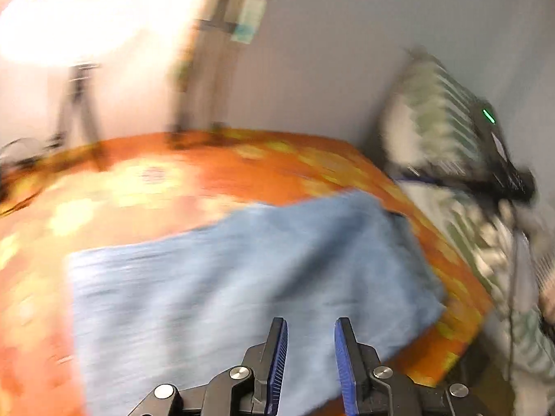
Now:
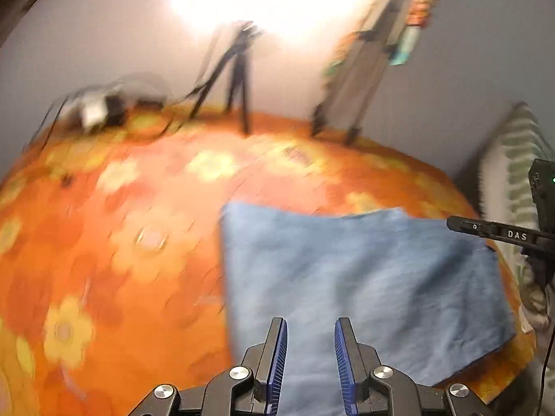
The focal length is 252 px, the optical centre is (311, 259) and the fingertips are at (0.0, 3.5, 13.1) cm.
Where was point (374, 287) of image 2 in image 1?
[220, 308]
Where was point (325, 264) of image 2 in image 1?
[162, 295]
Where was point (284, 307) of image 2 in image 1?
[113, 355]
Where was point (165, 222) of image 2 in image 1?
[36, 289]
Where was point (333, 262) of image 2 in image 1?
[171, 291]
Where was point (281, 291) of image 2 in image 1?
[111, 339]
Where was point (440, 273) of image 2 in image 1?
[310, 268]
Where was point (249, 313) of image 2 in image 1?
[87, 368]
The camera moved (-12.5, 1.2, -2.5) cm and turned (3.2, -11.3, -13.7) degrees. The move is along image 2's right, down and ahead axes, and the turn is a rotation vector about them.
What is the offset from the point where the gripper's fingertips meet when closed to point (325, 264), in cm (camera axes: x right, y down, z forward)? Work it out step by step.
In image 1: (162, 295)
Lens distortion: too large to triangulate
Depth ~ 26.5 cm
Right of the camera = (x - centre x) * depth / focal length = (325 - 311) * 26.5 / 252 = 1.5 cm
Down from the camera = (y - centre y) * depth / focal length = (264 - 259) * 26.5 / 252 = 0.5 cm
Offset = (right, down, depth) - fingertips = (1.5, 0.5, 26.5) - (0.0, 3.5, 13.1) = (1.5, -3.0, 13.4) cm
Between the fingers? no
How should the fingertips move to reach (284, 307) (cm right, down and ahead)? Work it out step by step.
In image 1: (113, 355)
Lens distortion: too large to triangulate
Depth ~ 21.6 cm
Right of the camera = (x - centre x) * depth / focal length = (284 - 311) * 21.6 / 252 = -2.3 cm
Down from the camera = (y - centre y) * depth / focal length = (307 - 259) * 21.6 / 252 = 4.1 cm
Offset = (right, down, depth) - fingertips = (-2.3, 4.1, 21.6) - (0.0, 3.5, 13.1) = (-2.3, 0.6, 8.5) cm
Between the fingers? no
